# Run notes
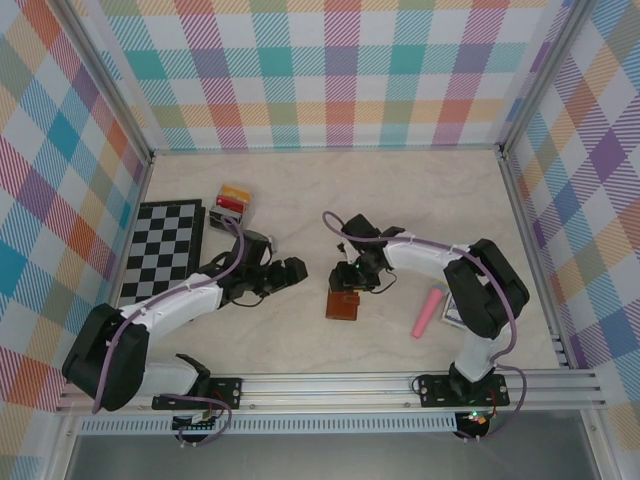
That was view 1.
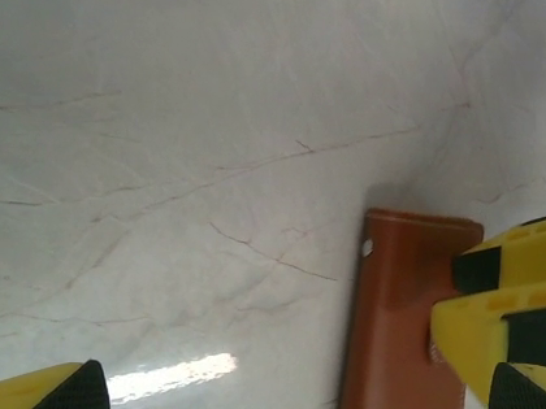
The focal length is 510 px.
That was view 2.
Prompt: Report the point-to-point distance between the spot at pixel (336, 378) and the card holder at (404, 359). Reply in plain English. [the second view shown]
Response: The Euclidean distance from the spot at pixel (336, 378) to the card holder at (404, 359) measures 1.1in.

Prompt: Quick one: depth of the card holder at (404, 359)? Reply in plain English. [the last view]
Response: Relative to the camera, the card holder at (404, 359) sits at a depth of 8.0in.

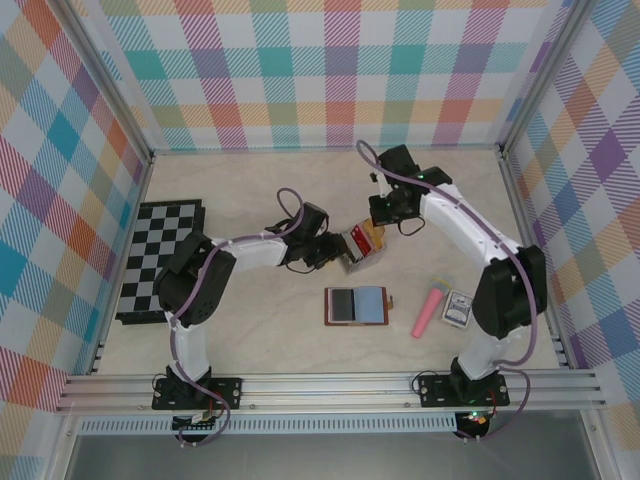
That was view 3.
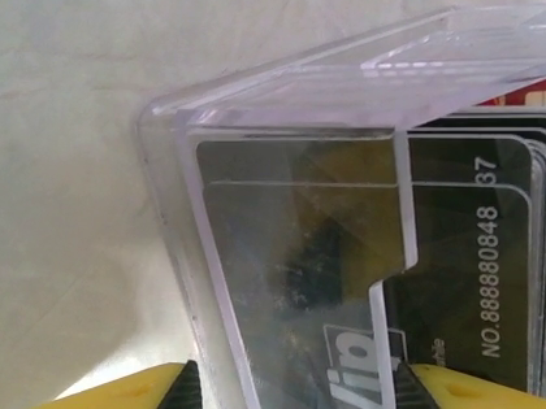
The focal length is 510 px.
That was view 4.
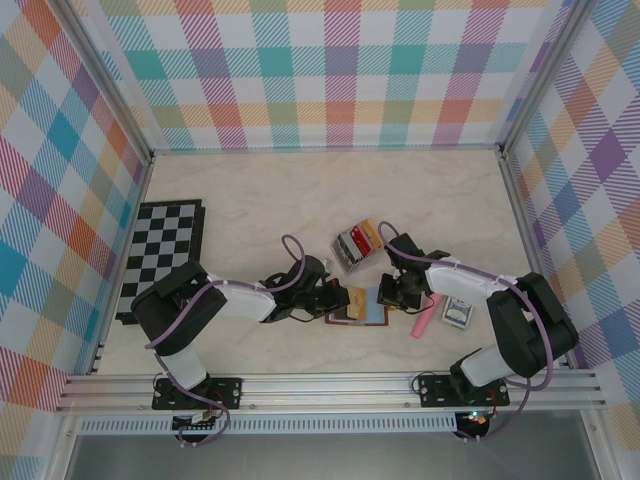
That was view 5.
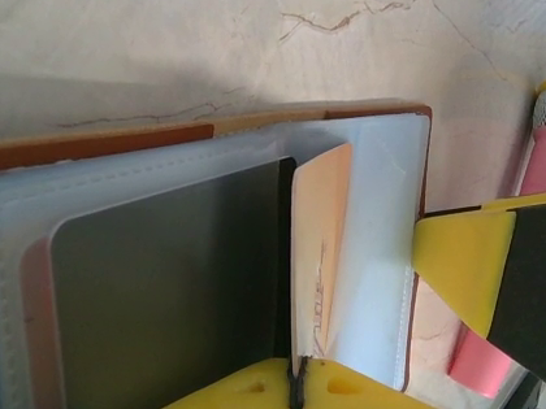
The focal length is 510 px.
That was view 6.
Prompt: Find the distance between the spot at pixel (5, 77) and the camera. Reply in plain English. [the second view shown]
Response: The range from the camera to the spot at pixel (5, 77) is 4.8in.

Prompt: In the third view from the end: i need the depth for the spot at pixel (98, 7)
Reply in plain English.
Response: The camera is separated from the spot at pixel (98, 7) by 3.3in.

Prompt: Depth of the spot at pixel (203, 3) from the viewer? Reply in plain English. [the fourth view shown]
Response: The depth of the spot at pixel (203, 3) is 3.7in.

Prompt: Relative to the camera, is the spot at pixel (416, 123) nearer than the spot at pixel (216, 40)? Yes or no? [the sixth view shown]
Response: no

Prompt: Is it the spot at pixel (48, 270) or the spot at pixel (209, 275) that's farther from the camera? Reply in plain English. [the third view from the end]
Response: As for the spot at pixel (48, 270) and the spot at pixel (209, 275), the farther away is the spot at pixel (209, 275).

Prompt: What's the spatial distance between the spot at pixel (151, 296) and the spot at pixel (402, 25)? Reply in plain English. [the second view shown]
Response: The distance from the spot at pixel (151, 296) to the spot at pixel (402, 25) is 5.5in.

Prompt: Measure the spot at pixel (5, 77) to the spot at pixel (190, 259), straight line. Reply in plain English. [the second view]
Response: Measured in 3D, the distance from the spot at pixel (5, 77) to the spot at pixel (190, 259) is 2.7in.

